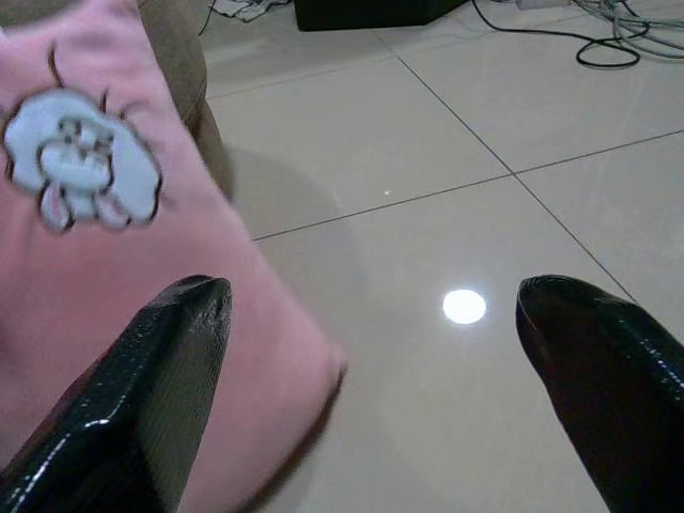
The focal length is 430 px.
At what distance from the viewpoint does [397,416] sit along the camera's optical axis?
0.453 m

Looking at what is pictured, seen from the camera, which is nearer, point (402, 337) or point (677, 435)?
point (677, 435)

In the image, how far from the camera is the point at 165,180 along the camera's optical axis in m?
0.289

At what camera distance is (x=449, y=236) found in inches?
24.99

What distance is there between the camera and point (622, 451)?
71 millimetres

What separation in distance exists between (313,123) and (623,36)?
0.766m

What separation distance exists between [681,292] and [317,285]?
1.478ft

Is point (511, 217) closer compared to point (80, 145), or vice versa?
point (80, 145)

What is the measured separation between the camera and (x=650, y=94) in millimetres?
838

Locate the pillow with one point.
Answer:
(97, 268)

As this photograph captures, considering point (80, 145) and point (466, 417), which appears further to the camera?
point (466, 417)

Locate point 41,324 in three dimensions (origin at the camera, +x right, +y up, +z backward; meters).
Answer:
(-0.165, -0.041, -0.240)

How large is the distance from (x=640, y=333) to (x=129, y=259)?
26.7 centimetres

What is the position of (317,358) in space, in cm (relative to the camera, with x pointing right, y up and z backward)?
(-2.1, -10.4, -42.1)

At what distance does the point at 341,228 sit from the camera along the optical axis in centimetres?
67.4

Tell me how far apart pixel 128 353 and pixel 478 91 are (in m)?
0.978

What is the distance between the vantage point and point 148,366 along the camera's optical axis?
6.4 centimetres

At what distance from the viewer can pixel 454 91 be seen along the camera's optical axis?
926 mm
